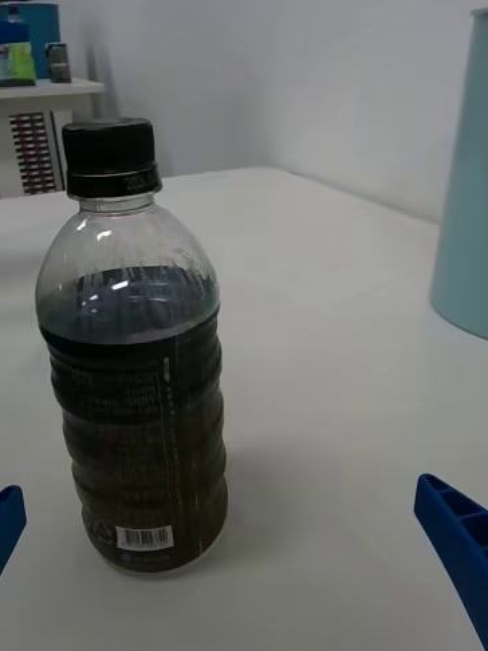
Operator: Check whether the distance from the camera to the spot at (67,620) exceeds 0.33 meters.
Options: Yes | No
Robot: No
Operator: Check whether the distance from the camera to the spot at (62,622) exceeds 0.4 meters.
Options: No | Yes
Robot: No
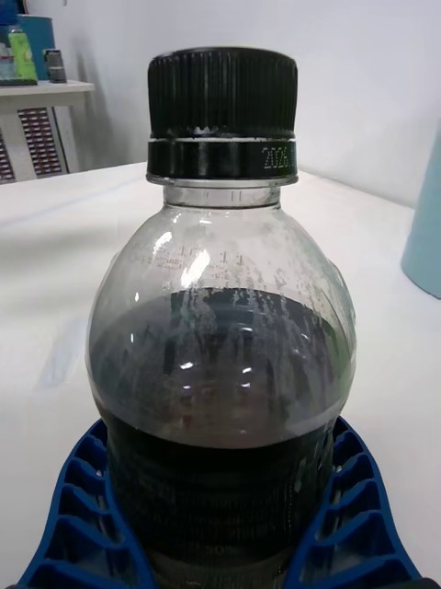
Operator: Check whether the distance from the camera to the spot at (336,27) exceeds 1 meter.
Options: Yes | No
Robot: No
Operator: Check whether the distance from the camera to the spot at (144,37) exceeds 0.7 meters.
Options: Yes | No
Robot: Yes
